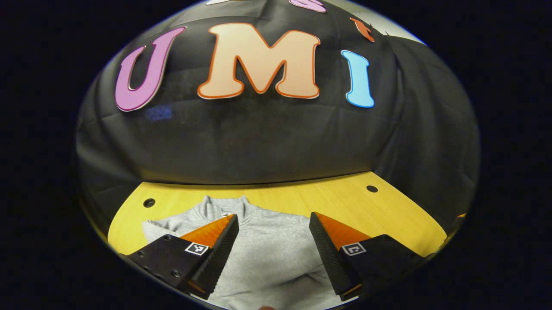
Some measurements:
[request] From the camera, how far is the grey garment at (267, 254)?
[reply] roughly 217 mm
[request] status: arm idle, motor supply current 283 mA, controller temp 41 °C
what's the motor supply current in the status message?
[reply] the motor supply current is 283 mA.
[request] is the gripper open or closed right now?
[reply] it's open
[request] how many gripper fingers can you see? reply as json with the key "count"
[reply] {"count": 2}
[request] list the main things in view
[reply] grey garment, wooden table, black cloth, colourful letters, gripper fingers
